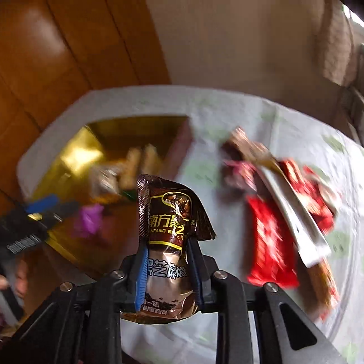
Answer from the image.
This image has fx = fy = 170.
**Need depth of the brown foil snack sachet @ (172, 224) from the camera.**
10.2 centimeters.

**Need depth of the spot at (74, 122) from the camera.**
51.8 centimeters.

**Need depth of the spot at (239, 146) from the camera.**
26.1 centimeters.

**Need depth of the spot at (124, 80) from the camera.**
100.3 centimeters.

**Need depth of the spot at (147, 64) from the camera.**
111.4 centimeters.

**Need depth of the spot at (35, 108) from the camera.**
56.9 centimeters.

